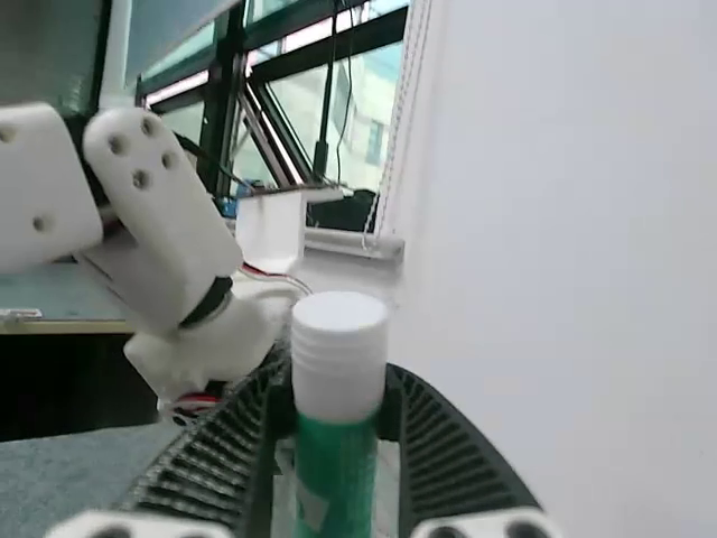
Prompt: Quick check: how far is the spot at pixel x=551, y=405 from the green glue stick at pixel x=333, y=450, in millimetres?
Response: That's roughly 437 mm.

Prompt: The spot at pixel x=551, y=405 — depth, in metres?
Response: Its depth is about 0.498 m.

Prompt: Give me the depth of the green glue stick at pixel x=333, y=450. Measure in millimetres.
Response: Approximately 114 mm.

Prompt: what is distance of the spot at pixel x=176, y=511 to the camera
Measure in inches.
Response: The spot at pixel x=176, y=511 sits about 3.0 in away.

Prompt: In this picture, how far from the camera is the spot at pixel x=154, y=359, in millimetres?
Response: That's 172 mm.

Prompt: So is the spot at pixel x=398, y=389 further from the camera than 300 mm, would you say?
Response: Nope

